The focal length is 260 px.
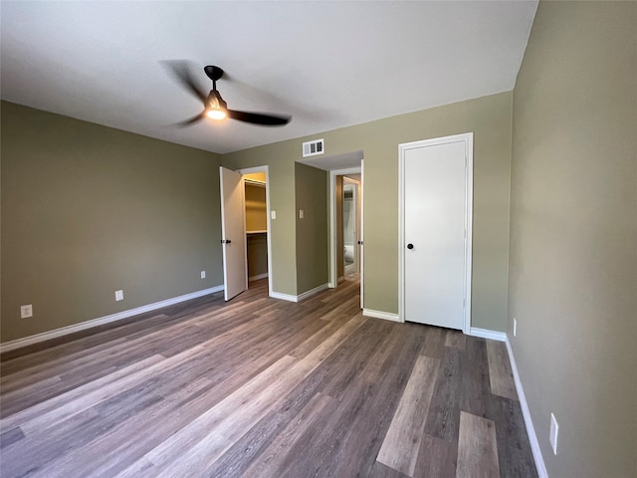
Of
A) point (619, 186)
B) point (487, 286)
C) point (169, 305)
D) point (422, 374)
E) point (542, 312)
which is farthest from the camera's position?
point (169, 305)

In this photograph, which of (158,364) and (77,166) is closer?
(158,364)

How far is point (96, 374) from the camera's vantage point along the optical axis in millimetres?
2104

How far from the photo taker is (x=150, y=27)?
157 centimetres

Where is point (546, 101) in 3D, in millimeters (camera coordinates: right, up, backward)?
(1155, 697, -1295)

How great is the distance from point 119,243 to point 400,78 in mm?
3726

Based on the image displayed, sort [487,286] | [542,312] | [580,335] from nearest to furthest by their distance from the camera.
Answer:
[580,335] → [542,312] → [487,286]

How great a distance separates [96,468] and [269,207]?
10.7ft

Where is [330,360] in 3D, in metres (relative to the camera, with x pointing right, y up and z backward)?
(0.11, -1.06, -2.24)

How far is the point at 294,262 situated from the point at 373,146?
77.0 inches

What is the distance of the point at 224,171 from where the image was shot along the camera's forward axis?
386cm

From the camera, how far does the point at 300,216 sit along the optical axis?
3908 mm

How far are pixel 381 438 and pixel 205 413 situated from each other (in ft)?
3.62

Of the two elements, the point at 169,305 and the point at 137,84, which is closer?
the point at 137,84

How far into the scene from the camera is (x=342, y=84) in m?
2.24

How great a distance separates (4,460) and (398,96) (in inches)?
145

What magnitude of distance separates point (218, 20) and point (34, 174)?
2.66 metres

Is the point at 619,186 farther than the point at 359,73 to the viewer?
No

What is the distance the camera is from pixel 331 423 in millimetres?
1554

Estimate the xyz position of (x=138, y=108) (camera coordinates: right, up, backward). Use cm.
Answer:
(-186, 135, -265)

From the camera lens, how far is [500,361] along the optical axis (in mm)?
2170

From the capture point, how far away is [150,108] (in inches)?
104

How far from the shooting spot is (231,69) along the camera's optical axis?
1.99 meters
